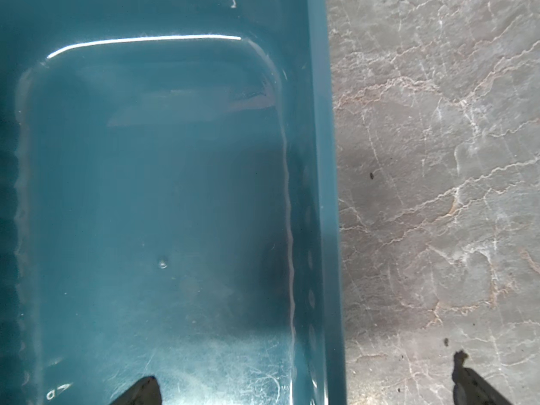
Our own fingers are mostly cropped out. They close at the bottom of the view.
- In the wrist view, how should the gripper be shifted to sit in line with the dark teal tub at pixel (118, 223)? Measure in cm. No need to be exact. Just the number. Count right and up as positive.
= (-10, +3)
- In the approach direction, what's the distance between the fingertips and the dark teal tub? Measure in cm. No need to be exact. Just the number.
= 7
